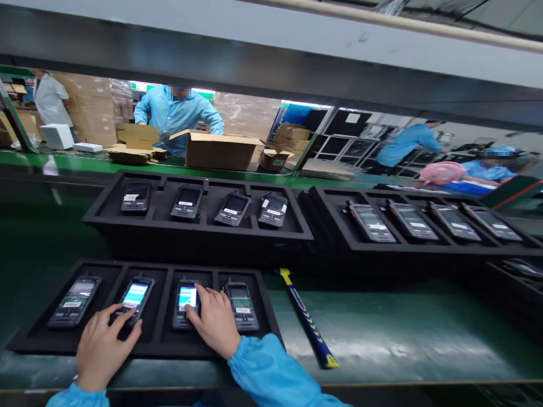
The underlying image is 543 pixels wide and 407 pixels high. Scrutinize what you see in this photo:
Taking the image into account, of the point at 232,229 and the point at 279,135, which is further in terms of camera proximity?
the point at 279,135

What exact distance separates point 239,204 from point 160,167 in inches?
43.68

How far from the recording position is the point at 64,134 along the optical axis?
34.85 inches

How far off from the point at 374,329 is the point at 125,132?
5.773ft

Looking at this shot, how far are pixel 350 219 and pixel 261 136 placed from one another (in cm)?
339.7

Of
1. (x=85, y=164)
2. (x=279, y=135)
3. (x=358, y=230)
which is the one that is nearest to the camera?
(x=358, y=230)

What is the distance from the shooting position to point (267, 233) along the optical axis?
1.390 feet

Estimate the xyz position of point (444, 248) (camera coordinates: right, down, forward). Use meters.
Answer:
(0.353, 0.130, 0.568)

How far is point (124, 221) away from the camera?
0.287 meters

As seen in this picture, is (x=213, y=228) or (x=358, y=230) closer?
(x=213, y=228)

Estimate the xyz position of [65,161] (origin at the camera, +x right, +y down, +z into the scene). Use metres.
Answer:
(-1.634, -0.466, 0.969)

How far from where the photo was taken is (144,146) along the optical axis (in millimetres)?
1099

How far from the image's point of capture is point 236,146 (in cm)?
119.1

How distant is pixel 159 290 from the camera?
363 millimetres

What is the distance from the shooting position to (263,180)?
164.9 centimetres

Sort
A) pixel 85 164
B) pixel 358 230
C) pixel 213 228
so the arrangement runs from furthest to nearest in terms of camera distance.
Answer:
pixel 85 164 → pixel 358 230 → pixel 213 228

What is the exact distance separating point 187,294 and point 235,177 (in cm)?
123.8

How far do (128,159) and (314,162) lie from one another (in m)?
1.546

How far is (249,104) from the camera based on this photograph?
3106 mm

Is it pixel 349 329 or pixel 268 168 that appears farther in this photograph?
pixel 268 168

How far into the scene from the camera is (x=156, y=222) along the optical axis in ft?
1.041

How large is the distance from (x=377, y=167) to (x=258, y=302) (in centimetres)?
483.1

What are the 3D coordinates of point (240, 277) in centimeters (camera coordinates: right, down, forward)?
(-8.2, 26.0, 48.8)
